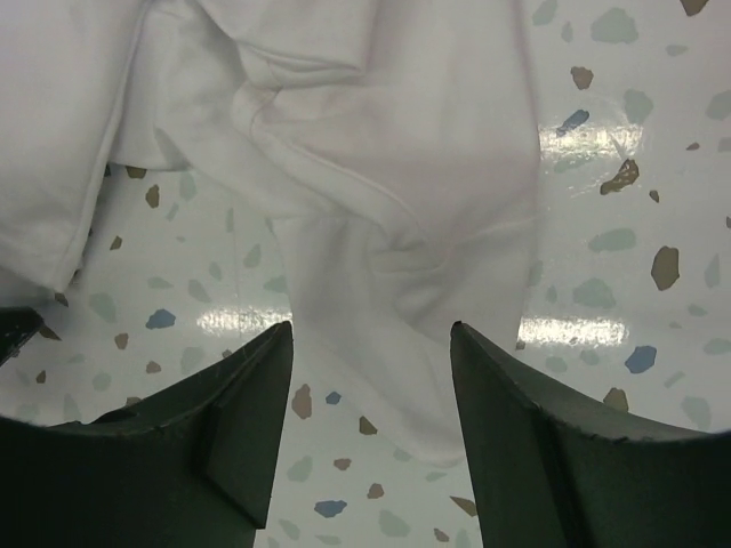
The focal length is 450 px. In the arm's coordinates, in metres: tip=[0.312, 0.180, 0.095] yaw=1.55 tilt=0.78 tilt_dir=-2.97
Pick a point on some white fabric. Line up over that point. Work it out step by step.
White fabric: at (371, 122)
Where the gripper would land: (401, 297)
Gap right in the image ≈ -0.015 m
Gap up in the image ≈ 0.086 m
Image right, in the arm's axes = (cos(yaw), sin(yaw)) = (cos(1.55), sin(1.55)) = (0.021, 1.000)
Image up, in the arm's axes = (-sin(yaw), cos(yaw)) = (-1.000, 0.021)
Move = gap right × image right + gap up × image up = -0.015 × (0.021, 1.000) + 0.086 × (-1.000, 0.021) = (-0.086, -0.013) m
New position = tip + move = (0.312, 0.180) + (-0.086, -0.013) = (0.226, 0.167) m
Length of the move = √((-0.086)² + (-0.013)²) = 0.087 m
Lined up already (within 0.02 m)? 0.087 ≥ 0.02, so no
